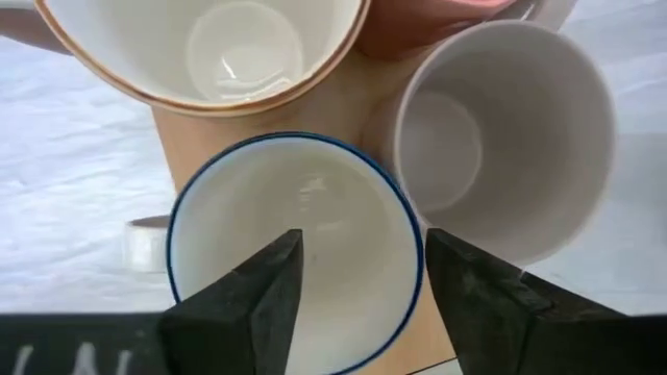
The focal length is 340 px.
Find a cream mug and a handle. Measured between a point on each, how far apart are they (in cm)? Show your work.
Cream mug: at (490, 136), depth ≈ 22.9 cm
Handle: at (144, 250), depth ≈ 25.2 cm
Offset across the image ≈ 26.2 cm
Depth offset = 25.2 − 22.9 = 2.3 cm
Straight-line distance = √(offset across the image² + depth offset²) = √(26.2² + 2.3²) = 26.3 cm
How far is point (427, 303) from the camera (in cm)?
24.7
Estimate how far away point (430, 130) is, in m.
0.238
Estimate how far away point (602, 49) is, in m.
0.311
